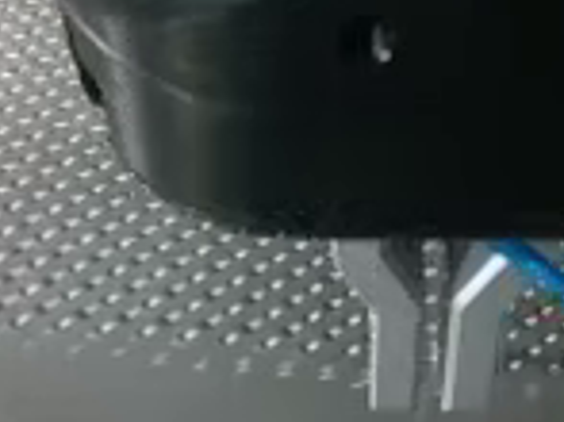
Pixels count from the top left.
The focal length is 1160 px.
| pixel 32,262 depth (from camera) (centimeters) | 59 |
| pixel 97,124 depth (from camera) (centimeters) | 68 |
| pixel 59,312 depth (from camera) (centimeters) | 57 |
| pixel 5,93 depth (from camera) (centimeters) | 70 |
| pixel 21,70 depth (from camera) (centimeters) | 71 |
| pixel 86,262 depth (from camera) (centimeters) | 60 |
